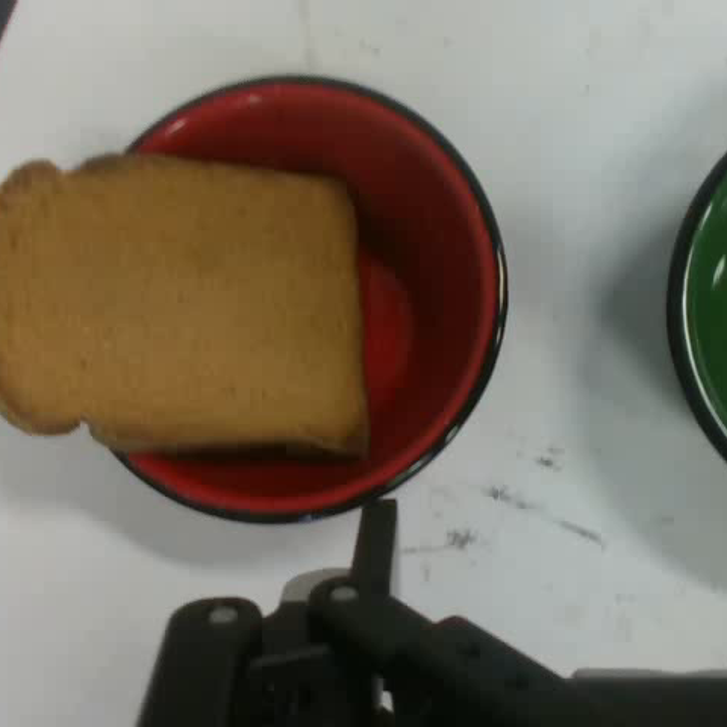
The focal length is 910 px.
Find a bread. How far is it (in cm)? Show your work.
Position in the image: (165, 302)
Edges: (166, 449), (170, 158)
Size in the image = sqrt((170 - 166)**2 + (449 - 158)**2) = 291 px
True size ~ 9.9 cm
Depth = focal length * true size / size in the image = 910 * 9.9 / 291 = 31.0 cm
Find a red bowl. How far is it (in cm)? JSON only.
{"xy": [432, 253], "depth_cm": 34.0}
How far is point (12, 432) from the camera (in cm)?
38.0
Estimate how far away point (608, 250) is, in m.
0.374
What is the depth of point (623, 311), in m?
0.370
